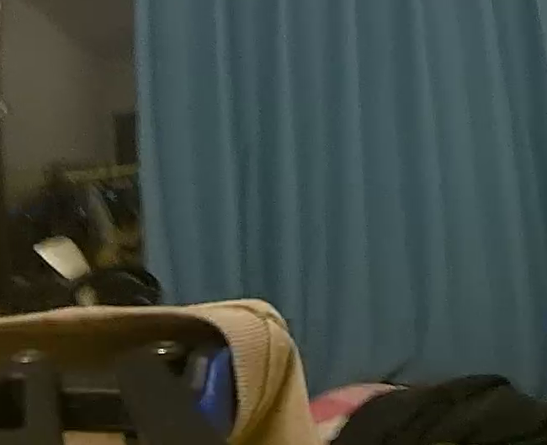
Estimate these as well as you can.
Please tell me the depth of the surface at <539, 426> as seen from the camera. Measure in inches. about 46.9 in
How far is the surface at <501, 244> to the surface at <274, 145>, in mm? about 663 mm
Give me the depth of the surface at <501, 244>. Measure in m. about 1.599 m
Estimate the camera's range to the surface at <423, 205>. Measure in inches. about 62.9 in
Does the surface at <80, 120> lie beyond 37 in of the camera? yes
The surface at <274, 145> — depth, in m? about 1.596 m
